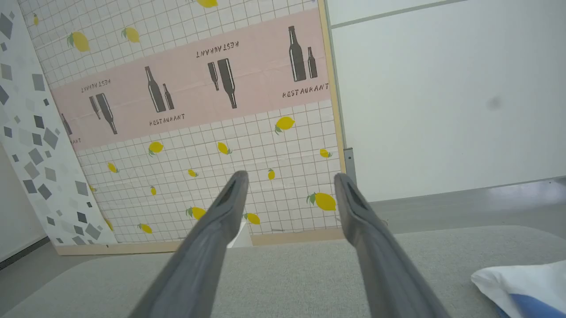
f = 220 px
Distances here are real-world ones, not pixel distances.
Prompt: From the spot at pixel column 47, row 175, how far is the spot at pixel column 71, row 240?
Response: 430mm

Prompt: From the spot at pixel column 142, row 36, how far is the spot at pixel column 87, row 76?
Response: 336mm

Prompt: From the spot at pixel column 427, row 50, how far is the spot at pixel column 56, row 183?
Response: 1935mm

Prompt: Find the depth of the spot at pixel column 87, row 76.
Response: 925mm

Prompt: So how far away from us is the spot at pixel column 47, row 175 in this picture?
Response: 1135mm

